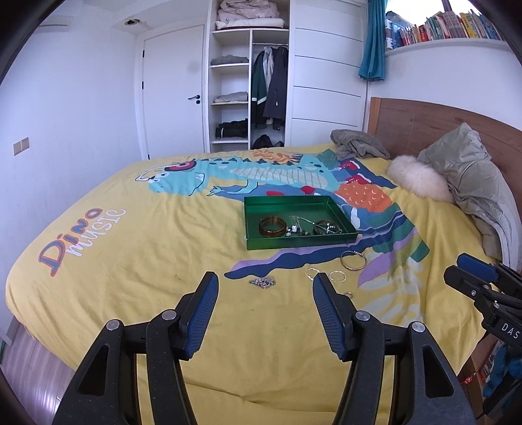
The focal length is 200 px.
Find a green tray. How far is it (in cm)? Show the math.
Location: (316, 208)
Opposite edges: (245, 223), (346, 218)
Size in the image = sqrt((346 - 245)**2 + (223 - 218)**2) = 101 px
Actual size ~ 31.1 cm
Distance from the camera = focal length * actual size / size in the image = 200 * 31.1 / 101 = 61.6 cm
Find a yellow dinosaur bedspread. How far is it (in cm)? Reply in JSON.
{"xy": [140, 241], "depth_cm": 49.2}
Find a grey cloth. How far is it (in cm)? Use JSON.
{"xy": [352, 144], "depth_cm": 96.6}
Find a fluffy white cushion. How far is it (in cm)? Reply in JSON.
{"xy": [414, 176], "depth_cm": 56.3}
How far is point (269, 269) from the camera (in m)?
0.44
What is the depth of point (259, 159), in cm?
113.0
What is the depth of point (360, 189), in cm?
73.4
